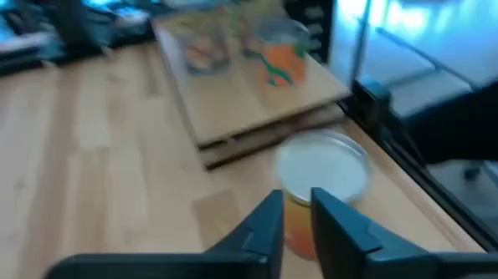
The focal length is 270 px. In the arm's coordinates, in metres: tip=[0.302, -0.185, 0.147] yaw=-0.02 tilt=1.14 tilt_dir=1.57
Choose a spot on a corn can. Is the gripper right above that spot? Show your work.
Corn can: at (320, 158)
Going straight down, the gripper lands: below the image
Offset right in the image ≈ 0.025 m
Offset up in the image ≈ 0.083 m
Image right, in the arm's axes = (cos(yaw), sin(yaw)) = (cos(-0.02), sin(-0.02)) = (1.000, -0.020)
Image up, in the arm's axes = (-sin(yaw), cos(yaw)) = (0.020, 1.000)
Move = offset right · image right + offset up · image up = 0.025 · (1.000, -0.020) + 0.083 · (0.020, 1.000) = (0.027, 0.083) m
New position = tip + move = (0.302, -0.185) + (0.027, 0.083) = (0.329, -0.102) m
Distance to move = √(0.027² + 0.083²) = 0.087 m
Lined up (within 0.02 m)? 0.087 ≥ 0.02, so no
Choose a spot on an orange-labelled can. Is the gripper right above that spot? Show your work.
Orange-labelled can: at (283, 33)
Going straight down, the gripper lands: below the image
Offset right in the image ≈ 0.002 m
Offset up in the image ≈ 0.279 m
Image right, in the arm's axes = (cos(yaw), sin(yaw)) = (cos(-0.02), sin(-0.02)) = (1.000, -0.020)
Image up, in the arm's axes = (-sin(yaw), cos(yaw)) = (0.020, 1.000)
Move = offset right · image right + offset up · image up = 0.002 · (1.000, -0.020) + 0.279 · (0.020, 1.000) = (0.008, 0.279) m
New position = tip + move = (0.302, -0.185) + (0.008, 0.279) = (0.310, 0.094) m
Distance to move = √(0.008² + 0.279²) = 0.279 m
Lined up (within 0.02 m)? 0.279 ≥ 0.02, so no
